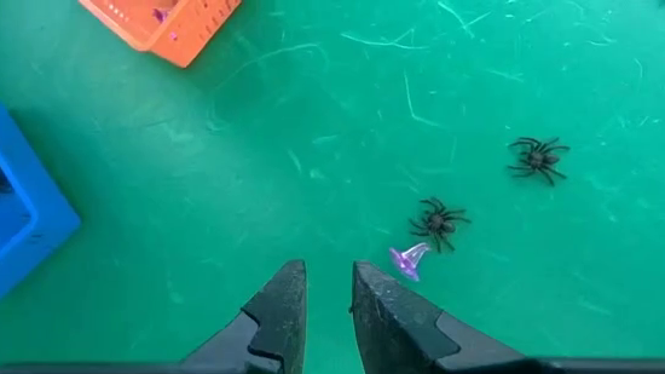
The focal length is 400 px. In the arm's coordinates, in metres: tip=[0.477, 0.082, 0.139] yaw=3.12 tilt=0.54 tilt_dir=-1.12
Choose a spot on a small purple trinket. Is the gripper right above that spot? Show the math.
Small purple trinket: at (405, 259)
Going straight down, the gripper lands at: (376, 272)
Error right in the picture: about 0.018 m
Error up in the picture: about 0.007 m
Picture right, in the arm's axes = (cos(yaw), sin(yaw)) = (cos(3.12), sin(3.12)) = (-1.000, 0.022)
Picture up, in the arm's axes = (-sin(yaw), cos(yaw)) = (-0.022, -1.000)
Move = error right * picture right + error up * picture up = 0.018 * (-1.000, 0.022) + 0.007 * (-0.022, -1.000) = (-0.018, -0.007) m
Goal = tip + move = (0.477, 0.082) + (-0.018, -0.007) = (0.459, 0.075) m
Length of the move = sqrt((-0.018)^2 + (-0.007)^2) = 0.019 m
Lined up (within 0.02 m)? 0.019 < 0.02, so yes
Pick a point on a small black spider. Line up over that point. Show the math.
Small black spider: at (537, 159)
Going straight down, the gripper lands at: (376, 272)
Error right in the picture: about 0.094 m
Error up in the picture: about 0.066 m
Picture right, in the arm's axes = (cos(yaw), sin(yaw)) = (cos(3.12), sin(3.12)) = (-1.000, 0.022)
Picture up, in the arm's axes = (-sin(yaw), cos(yaw)) = (-0.022, -1.000)
Move = error right * picture right + error up * picture up = 0.094 * (-1.000, 0.022) + 0.066 * (-0.022, -1.000) = (-0.095, -0.064) m
Goal = tip + move = (0.477, 0.082) + (-0.095, -0.064) = (0.382, 0.018) m
Length of the move = sqrt((-0.095)^2 + (-0.064)^2) = 0.115 m
Lined up to begin with (within 0.02 m)? 0.115 >= 0.02, so no
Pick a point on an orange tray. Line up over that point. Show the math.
Orange tray: at (166, 28)
Going straight down, the gripper lands at: (376, 272)
Error right in the picture: about -0.110 m
Error up in the picture: about 0.138 m
Picture right, in the arm's axes = (cos(yaw), sin(yaw)) = (cos(3.12), sin(3.12)) = (-1.000, 0.022)
Picture up, in the arm's axes = (-sin(yaw), cos(yaw)) = (-0.022, -1.000)
Move = error right * picture right + error up * picture up = -0.110 * (-1.000, 0.022) + 0.138 * (-0.022, -1.000) = (0.107, -0.140) m
Goal = tip + move = (0.477, 0.082) + (0.107, -0.140) = (0.584, -0.058) m
Length of the move = sqrt(0.107^2 + (-0.140)^2) = 0.176 m
Lined up to begin with (within 0.02 m)? 0.176 >= 0.02, so no
